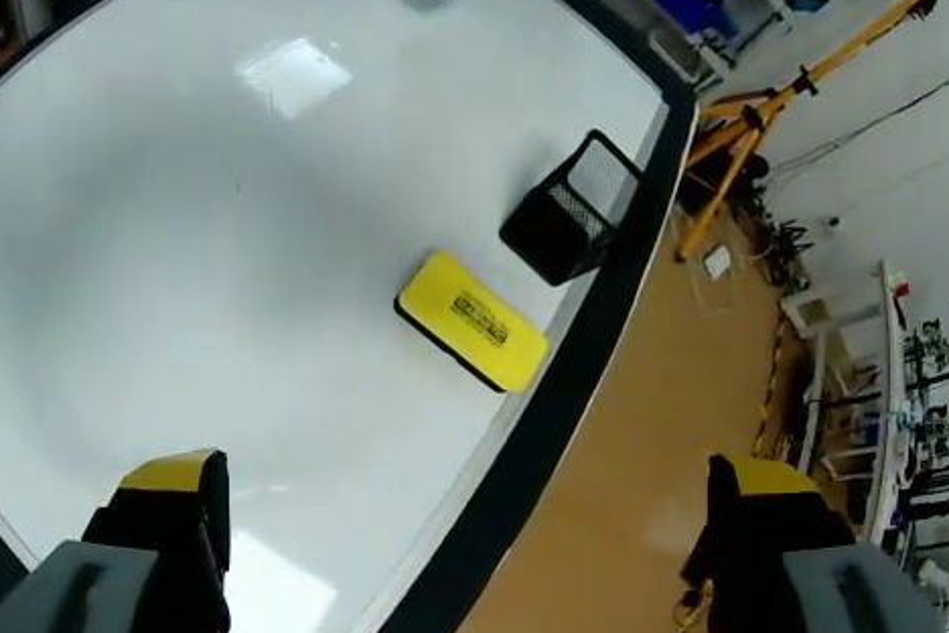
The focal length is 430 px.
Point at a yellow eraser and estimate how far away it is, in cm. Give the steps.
Location: (443, 301)
Endpoints: (416, 276), (533, 376)
Apparent size = sqrt((533 - 416)**2 + (376 - 276)**2) = 154 px
Real size ~ 10.9 cm
Distance = focal length * real size / apparent size = 430 * 10.9 / 154 = 30.4 cm
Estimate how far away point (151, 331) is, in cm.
22.2
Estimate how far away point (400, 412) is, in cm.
27.7
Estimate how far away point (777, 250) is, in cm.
209.5
